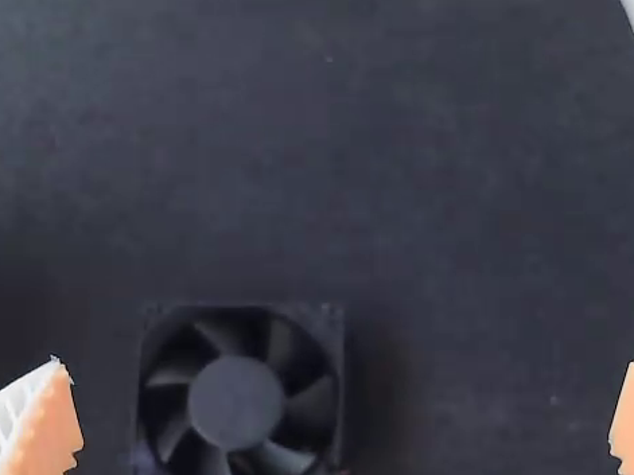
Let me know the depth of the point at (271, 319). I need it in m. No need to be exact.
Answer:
Its depth is about 0.33 metres.
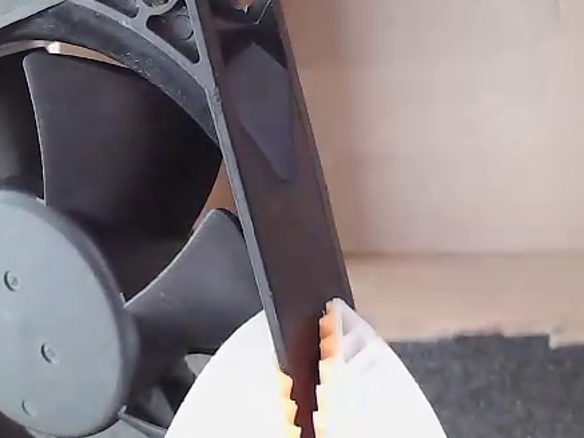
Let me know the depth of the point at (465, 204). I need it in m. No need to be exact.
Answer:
Its depth is about 0.26 metres.
